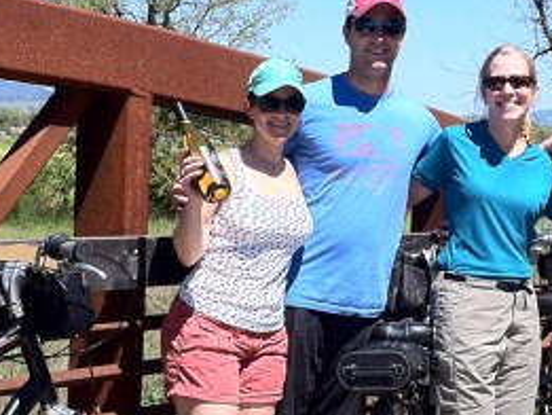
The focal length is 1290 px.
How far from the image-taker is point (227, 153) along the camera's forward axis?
3981mm

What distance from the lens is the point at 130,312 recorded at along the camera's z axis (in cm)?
428

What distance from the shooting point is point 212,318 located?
3853 millimetres

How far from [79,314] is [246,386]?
707 millimetres

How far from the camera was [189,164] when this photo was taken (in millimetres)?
3722

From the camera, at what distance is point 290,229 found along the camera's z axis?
392 cm

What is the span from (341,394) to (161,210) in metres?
34.0

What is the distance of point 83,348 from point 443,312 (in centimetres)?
116

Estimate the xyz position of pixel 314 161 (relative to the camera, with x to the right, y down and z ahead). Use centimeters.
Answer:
(12, -15, 415)

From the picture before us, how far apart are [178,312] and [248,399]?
34 cm

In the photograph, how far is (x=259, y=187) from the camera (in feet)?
12.9

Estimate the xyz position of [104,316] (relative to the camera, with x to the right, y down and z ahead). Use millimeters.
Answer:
(-555, 356, 4251)

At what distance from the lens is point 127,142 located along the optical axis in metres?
4.24

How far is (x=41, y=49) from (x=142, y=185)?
0.63 m

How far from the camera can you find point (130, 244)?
4173 mm

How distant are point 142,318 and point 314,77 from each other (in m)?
1.27

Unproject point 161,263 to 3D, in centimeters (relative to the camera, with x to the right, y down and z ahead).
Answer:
(-37, 18, 426)

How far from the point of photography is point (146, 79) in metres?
4.30
